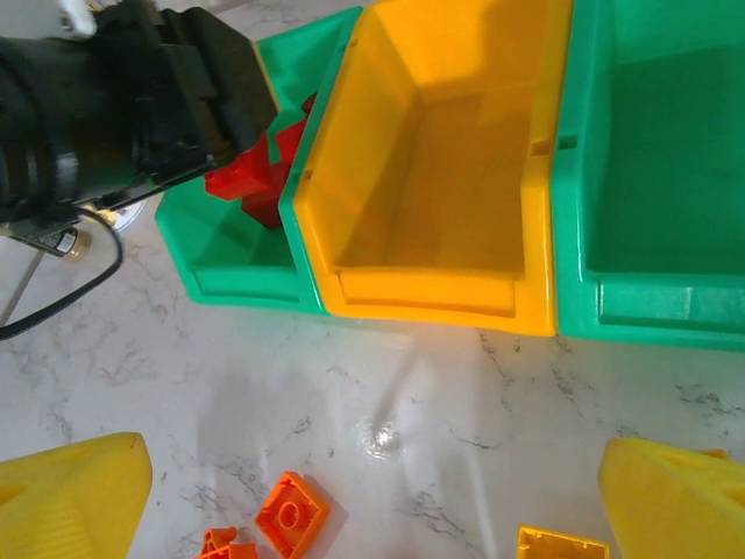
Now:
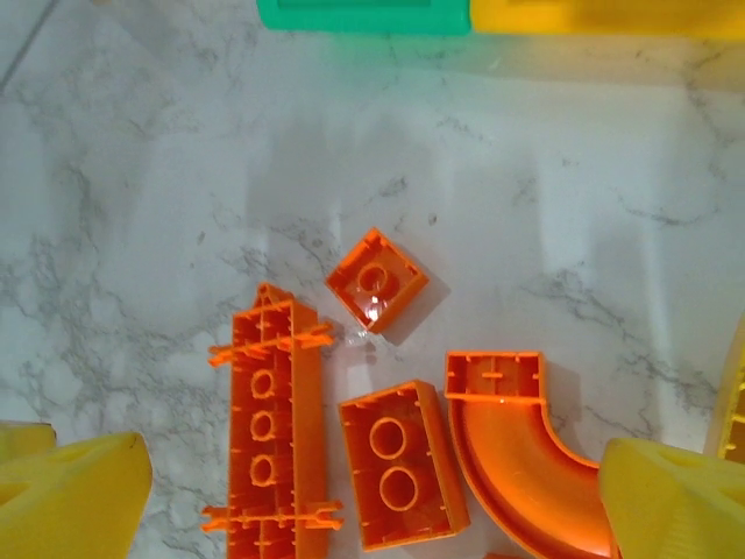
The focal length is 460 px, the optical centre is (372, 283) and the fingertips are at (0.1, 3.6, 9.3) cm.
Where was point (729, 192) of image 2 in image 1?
[515, 422]
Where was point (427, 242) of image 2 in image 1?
[328, 472]
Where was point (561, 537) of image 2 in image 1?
out of view
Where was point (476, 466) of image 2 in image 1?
out of view
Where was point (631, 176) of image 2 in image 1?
[456, 411]
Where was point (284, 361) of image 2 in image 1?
out of view
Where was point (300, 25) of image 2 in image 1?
[219, 302]
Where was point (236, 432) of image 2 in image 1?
out of view
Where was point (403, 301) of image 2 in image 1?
[314, 530]
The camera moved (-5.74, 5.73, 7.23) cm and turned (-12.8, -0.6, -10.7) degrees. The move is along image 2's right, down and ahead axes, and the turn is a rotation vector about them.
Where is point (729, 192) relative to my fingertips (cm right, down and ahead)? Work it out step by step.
Match in image 1: (515, 422)
Lens distortion: small
With the camera's turn undone = (515, 422) rotated by (12.8, 0.6, 10.7) degrees = (496, 339)
Shift in x = 496 - 729 = -233 px
Pixels from centre = 496 - 372 = 124 px
Depth = (focal length * move right - pixels from centre * move ahead) / shift = (460 * (-5.74) - 124 * 7.23) / (-233) = (-2640.4 - 896.52) / (-233) = -3536.92 / (-233) = 15.2 cm
Right of the camera ≈ 12.0 cm
Down from the camera ≈ -3.0 cm
Offset = (right, down, depth) - fingertips = (12.0, -3.0, 15.2) - (0.1, 3.6, 9.3) = (11.9, -6.6, 5.9) cm
If I closed now, would that point be between the fingertips? no
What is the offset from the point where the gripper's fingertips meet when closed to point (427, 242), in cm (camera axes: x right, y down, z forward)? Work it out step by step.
Match in image 1: (328, 472)
Lens distortion: small
With the camera's turn undone = (328, 472) rotated by (12.8, 0.6, 10.7) degrees = (312, 351)
Shift in x = 312 - 427 = -115 px
Pixels from centre = 312 - 372 = -60 px
Depth = (focal length * move right - pixels from centre * move ahead) / shift = (460 * (-5.74) - (-60) * 7.23) / (-115) = (-2640.4 - (-433.8)) / (-115) = -2206.6 / (-115) = 19.2 cm
Right of the camera = (x - centre x) * depth / focal length = (427 - 372) * 19.2 / 460 = 2.3 cm
Down from the camera = (y - centre y) * depth / focal length = (242 - 283) * 19.2 / 460 = -1.7 cm
Offset = (right, down, depth) - fingertips = (2.3, -1.7, 19.2) - (0.1, 3.6, 9.3) = (2.2, -5.3, 9.9) cm
If I closed now, would that point be between the fingertips? no
